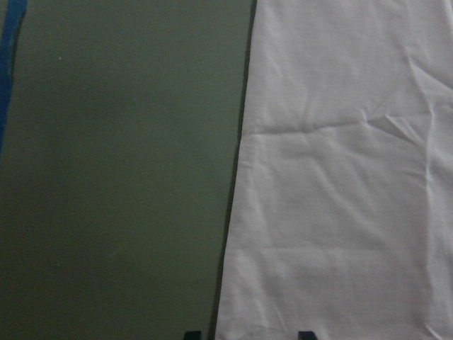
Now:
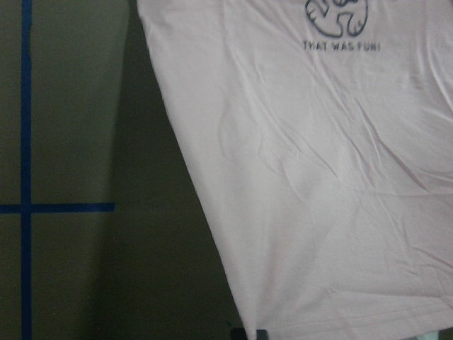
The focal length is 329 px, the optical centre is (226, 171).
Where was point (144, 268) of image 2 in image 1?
out of view
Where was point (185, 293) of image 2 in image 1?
out of view
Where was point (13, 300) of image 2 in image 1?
out of view
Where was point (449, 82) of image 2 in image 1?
out of view
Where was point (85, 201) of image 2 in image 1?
out of view
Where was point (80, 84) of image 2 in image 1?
[102, 128]
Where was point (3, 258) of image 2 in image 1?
out of view
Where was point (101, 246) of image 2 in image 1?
out of view
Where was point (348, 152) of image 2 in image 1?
out of view
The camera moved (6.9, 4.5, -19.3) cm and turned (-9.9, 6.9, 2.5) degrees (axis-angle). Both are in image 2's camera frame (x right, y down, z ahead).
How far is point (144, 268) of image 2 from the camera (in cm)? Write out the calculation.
In image 1: out of view, so can't triangulate
Estimated depth ≈ 36.7 cm
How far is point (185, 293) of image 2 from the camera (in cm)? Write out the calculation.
In image 1: out of view, so can't triangulate
Estimated depth ≈ 37.7 cm
